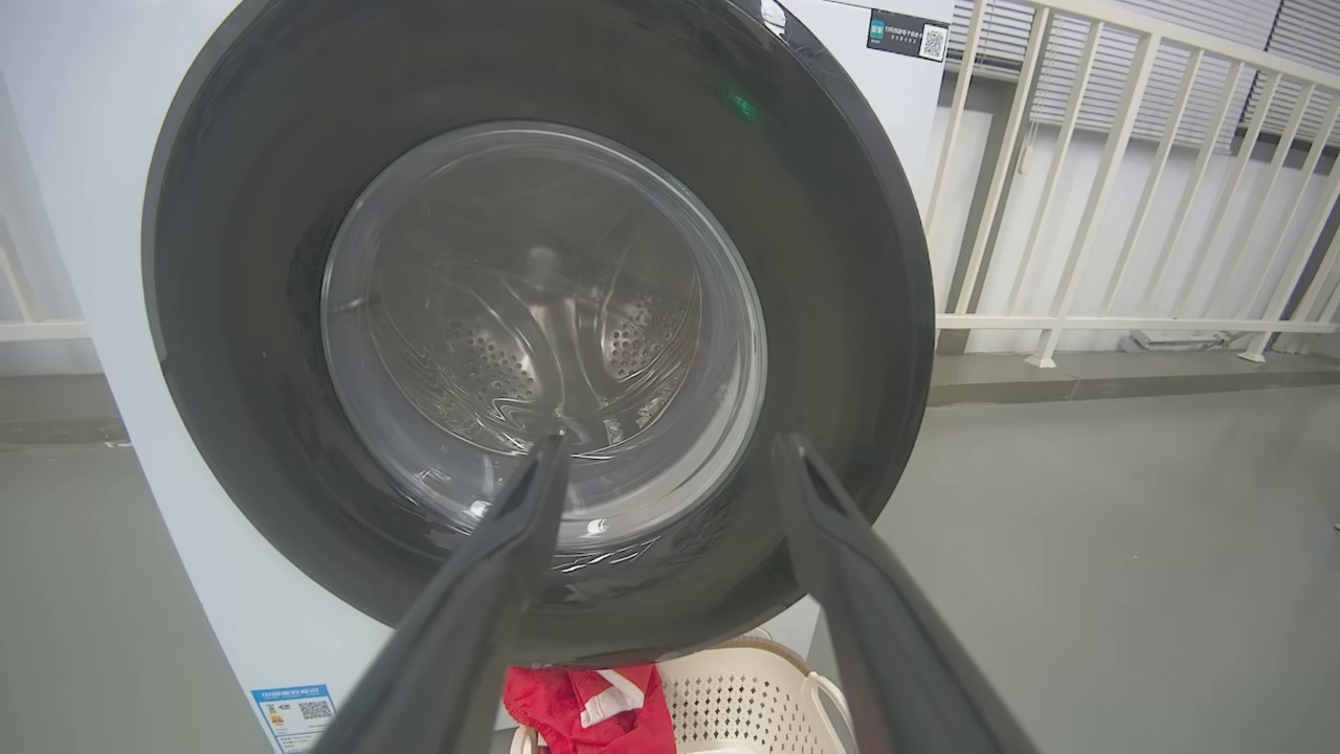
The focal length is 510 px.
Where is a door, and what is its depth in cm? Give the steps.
Location: (836, 241)
Edge pixels: (151, 331), (933, 331)
Size in the image = 933 - 151 = 782 px
Physical size ≈ 49.2 cm
Distance from the camera = focal length * physical size / size in the image = 510 * 49.2 / 782 = 32.1 cm
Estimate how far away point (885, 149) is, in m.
0.270
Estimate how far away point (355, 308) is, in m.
0.372
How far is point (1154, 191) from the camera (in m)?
1.547
